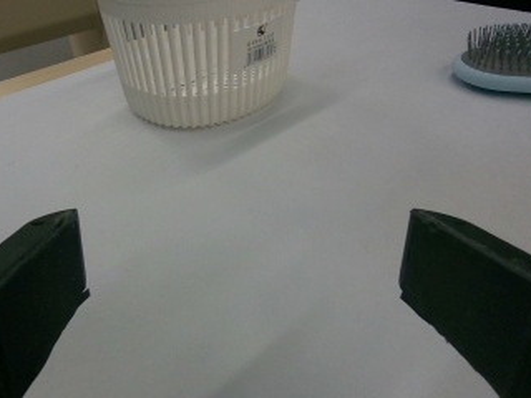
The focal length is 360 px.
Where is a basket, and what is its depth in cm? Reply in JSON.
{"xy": [194, 67], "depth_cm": 26.1}
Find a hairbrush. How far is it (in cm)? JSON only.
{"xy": [518, 57], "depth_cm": 32.0}
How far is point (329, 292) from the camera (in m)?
0.183
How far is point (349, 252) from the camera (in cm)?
20.1
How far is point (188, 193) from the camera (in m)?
0.245
